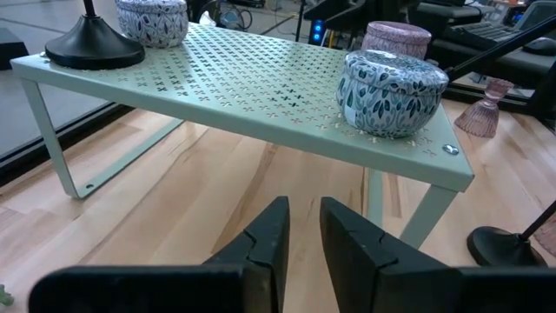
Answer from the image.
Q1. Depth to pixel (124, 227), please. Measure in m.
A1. 0.241 m or so.

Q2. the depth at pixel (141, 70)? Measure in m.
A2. Roughly 0.202 m.

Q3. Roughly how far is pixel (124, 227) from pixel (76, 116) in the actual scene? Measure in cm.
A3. Roughly 20.1 cm.

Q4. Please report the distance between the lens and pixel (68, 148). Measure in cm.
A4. Somewhere near 31.9 cm.

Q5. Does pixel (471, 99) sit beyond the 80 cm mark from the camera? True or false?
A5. False.

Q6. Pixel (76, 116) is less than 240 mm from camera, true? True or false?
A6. False.

